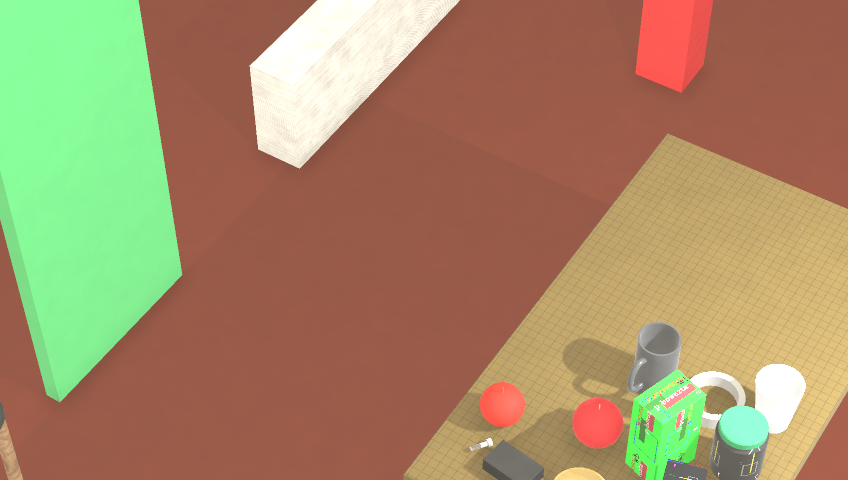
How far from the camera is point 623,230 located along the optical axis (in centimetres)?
312.4

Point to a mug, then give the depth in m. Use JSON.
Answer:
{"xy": [654, 356], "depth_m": 2.801}

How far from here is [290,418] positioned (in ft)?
13.051

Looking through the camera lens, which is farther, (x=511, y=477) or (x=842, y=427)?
(x=842, y=427)

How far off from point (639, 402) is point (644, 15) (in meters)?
2.079

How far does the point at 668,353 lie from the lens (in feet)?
9.186

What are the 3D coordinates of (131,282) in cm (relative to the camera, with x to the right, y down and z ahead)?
(-66.3, 9.6, 406.4)

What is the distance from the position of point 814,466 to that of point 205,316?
1420mm

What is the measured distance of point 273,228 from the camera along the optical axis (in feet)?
14.308

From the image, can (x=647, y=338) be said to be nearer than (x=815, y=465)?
Yes

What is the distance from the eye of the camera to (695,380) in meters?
2.873

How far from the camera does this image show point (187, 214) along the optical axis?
439.4 cm

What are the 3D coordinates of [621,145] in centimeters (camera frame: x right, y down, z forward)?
(50.1, -24.0, 454.7)

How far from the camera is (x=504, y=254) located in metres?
4.301

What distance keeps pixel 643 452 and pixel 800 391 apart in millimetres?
273

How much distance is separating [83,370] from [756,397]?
5.868 ft

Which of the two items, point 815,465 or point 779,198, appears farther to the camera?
point 815,465

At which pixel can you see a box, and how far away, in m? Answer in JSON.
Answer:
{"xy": [511, 464], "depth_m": 2.762}

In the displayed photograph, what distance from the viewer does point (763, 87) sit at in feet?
15.382
